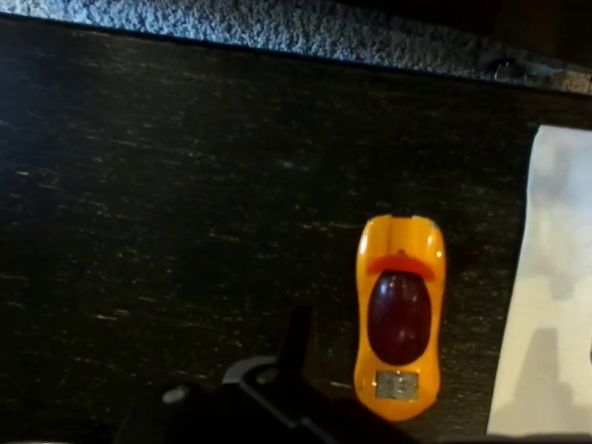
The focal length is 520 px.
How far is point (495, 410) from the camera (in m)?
0.192
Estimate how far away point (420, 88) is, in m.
0.184
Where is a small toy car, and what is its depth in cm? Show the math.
Pixel: (399, 392)
Opposite edges: (359, 317), (439, 319)
Size in the image = √((439 - 359)² + (319 - 317)²) = 80 px
Actual size ≈ 2.7 cm
Depth = focal length · actual size / size in the image = 520 · 2.7 / 80 = 17.6 cm
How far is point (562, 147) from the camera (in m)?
0.182
